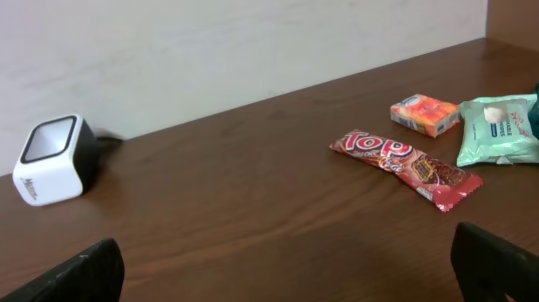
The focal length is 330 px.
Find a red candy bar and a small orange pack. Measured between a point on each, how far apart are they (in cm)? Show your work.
Red candy bar: at (407, 167), depth ≈ 34.3 cm
Small orange pack: at (424, 114), depth ≈ 40.8 cm
Offset across the image ≈ 7.8 cm
Depth offset = 40.8 - 34.3 = 6.5 cm
Straight-line distance = √(offset across the image² + depth offset²) = √(7.8² + 6.5²) = 10.2 cm
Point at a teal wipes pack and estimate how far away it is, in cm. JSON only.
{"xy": [498, 130], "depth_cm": 33.6}
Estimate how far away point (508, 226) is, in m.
0.274
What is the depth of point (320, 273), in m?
0.277
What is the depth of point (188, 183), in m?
0.431
